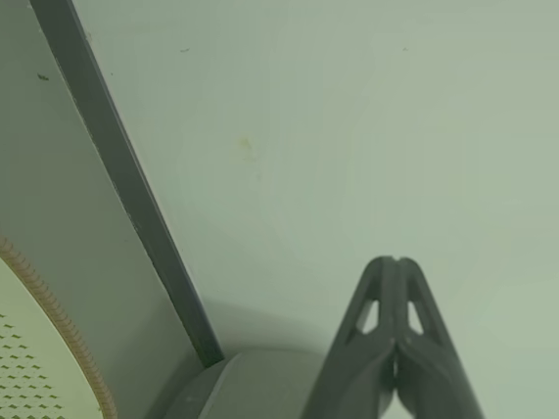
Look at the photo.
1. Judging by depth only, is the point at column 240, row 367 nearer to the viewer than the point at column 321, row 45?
No.
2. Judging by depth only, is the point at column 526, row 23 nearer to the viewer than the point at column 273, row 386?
Yes.
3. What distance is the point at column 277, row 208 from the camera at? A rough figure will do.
68cm.
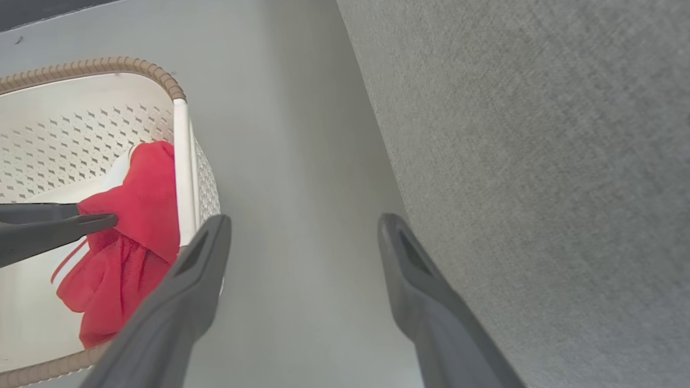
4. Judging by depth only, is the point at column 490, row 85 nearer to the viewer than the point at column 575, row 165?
No.
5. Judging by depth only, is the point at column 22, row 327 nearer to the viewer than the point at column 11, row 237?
No.
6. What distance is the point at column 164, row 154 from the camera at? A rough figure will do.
31cm.
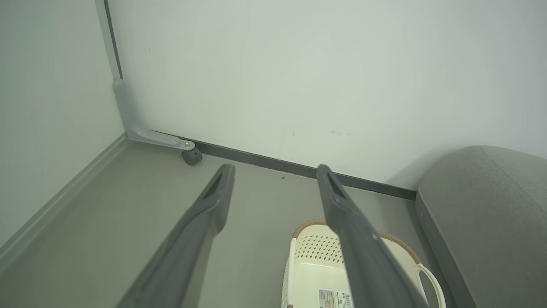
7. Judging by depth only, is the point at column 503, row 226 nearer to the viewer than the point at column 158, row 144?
Yes.
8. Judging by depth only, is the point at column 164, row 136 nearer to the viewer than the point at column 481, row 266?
No.
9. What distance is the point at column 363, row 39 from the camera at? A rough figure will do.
49cm.
